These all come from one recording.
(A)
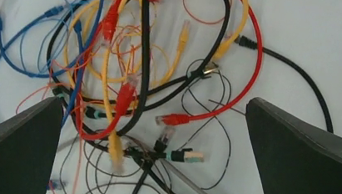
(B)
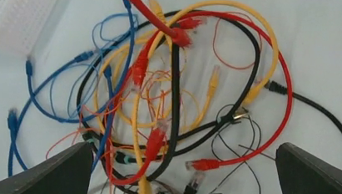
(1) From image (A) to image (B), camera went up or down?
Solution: up
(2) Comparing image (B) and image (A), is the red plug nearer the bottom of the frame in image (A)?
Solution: no
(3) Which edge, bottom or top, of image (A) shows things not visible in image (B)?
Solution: bottom
